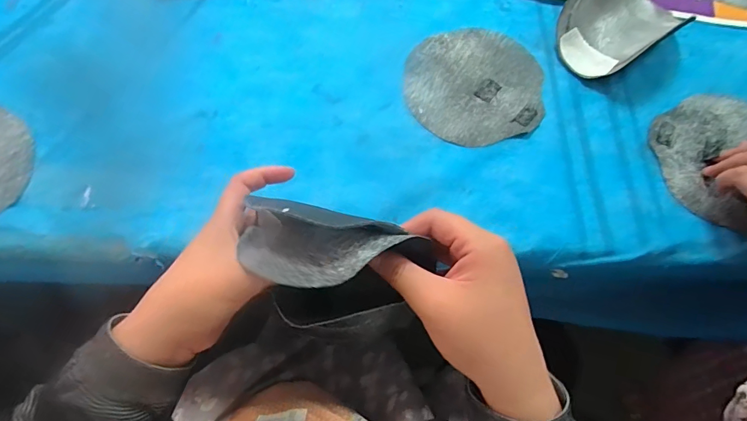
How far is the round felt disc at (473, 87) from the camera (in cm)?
44.3
